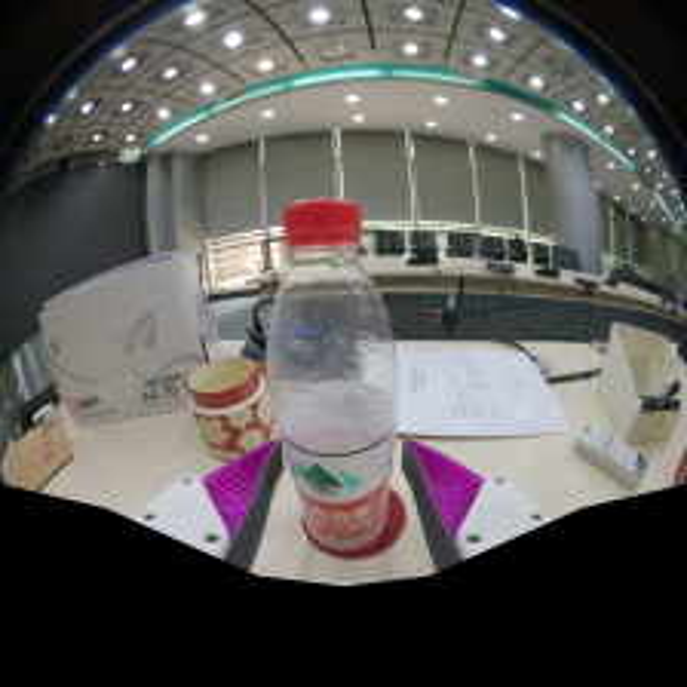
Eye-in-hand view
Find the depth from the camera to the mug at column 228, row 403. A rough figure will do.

9 inches

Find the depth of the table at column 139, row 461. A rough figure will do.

9 inches

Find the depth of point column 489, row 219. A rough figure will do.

168 inches

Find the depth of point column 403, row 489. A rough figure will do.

9 inches

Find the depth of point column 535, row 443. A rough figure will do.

9 inches

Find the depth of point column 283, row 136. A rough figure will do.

143 inches

